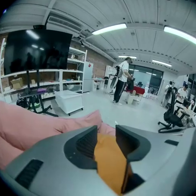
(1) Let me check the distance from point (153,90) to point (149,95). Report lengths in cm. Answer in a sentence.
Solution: Point (153,90) and point (149,95) are 65.1 cm apart.
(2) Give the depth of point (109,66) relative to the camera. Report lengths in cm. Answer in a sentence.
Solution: Looking through the camera, point (109,66) is about 437.7 cm away.
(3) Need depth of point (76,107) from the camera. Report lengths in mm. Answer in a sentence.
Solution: The distance from the camera to point (76,107) is 1428 mm.
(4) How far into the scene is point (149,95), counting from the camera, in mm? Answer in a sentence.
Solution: Along the camera's viewing axis, point (149,95) is 3573 mm out.
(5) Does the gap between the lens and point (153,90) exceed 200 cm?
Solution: Yes
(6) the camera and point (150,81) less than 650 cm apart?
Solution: Yes
